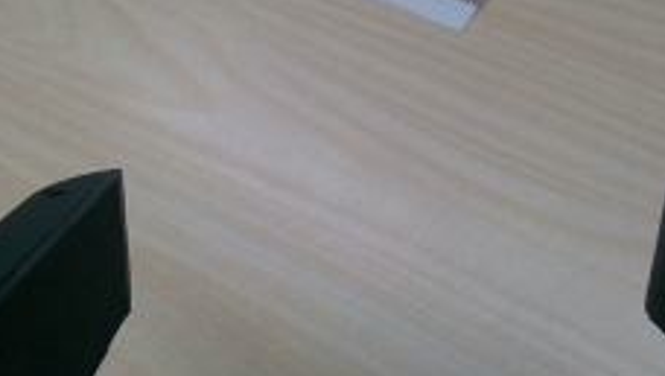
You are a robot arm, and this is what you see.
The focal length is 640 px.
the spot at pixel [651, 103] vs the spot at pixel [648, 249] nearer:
spot at pixel [648, 249]
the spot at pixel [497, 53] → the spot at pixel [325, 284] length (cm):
10.4
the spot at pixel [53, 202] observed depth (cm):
8.1
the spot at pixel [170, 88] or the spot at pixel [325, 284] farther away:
spot at pixel [170, 88]
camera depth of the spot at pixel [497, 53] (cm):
21.9
